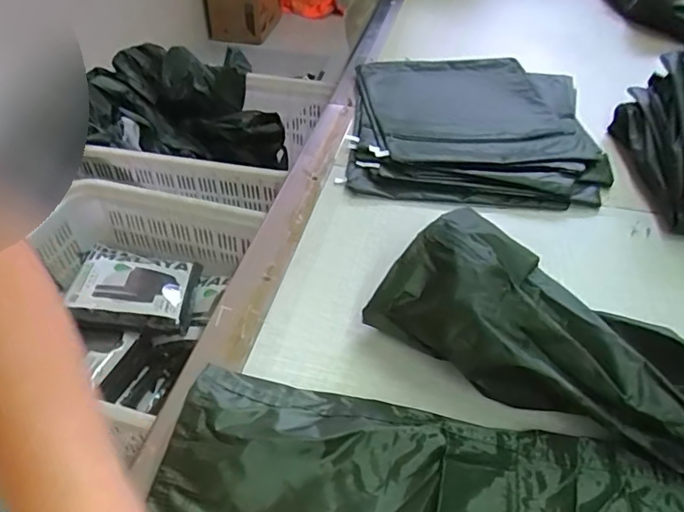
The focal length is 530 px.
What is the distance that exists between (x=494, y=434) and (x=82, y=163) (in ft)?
4.811

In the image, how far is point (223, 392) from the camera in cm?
39.4

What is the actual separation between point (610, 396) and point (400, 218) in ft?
0.956

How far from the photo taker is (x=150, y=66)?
5.702ft

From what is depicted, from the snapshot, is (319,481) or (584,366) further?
(584,366)

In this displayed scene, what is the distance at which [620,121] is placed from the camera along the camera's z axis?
29.53 inches

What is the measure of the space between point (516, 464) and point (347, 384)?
0.462 ft

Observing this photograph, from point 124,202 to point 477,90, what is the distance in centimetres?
91.6

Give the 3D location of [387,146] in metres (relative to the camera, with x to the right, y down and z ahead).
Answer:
(0.058, -0.140, 0.677)

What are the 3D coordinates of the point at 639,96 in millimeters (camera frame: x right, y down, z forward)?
(433, -232, 771)

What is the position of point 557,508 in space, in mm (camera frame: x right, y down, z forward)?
(148, 174, 365)

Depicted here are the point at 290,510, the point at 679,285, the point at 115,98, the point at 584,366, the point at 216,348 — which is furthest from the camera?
the point at 115,98

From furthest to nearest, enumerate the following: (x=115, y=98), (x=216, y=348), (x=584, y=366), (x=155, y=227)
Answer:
1. (x=115, y=98)
2. (x=155, y=227)
3. (x=216, y=348)
4. (x=584, y=366)

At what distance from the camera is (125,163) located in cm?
147.7

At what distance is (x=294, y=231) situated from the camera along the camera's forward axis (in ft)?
1.909

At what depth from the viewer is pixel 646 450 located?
0.377 m

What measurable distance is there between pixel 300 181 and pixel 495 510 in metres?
0.431

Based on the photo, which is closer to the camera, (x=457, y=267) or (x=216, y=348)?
(x=457, y=267)

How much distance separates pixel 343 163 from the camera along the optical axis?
686 mm

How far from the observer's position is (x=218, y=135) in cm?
174.7

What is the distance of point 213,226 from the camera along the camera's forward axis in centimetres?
132.3

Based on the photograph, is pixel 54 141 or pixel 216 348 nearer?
pixel 216 348

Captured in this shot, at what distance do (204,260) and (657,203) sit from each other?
3.456ft
